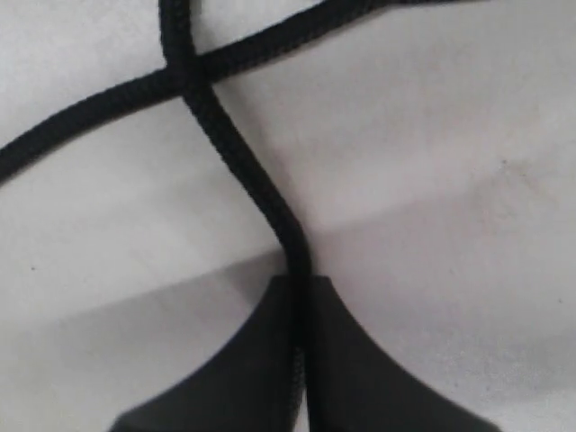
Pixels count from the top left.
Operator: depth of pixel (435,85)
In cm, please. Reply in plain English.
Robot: 11.3 cm.
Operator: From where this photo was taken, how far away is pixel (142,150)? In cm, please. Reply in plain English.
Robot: It's about 11.5 cm away.
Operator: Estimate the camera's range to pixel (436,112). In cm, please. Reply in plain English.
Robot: Maybe 11.5 cm.
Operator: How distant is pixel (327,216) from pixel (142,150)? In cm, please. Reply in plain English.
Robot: ~5.2 cm
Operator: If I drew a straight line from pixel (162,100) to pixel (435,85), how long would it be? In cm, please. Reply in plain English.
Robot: roughly 6.8 cm
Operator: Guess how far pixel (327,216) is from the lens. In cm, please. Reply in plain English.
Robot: 12.2 cm from the camera.
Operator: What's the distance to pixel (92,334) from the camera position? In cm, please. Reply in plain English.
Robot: Close to 13.1 cm.
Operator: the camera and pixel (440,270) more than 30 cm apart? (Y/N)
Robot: N
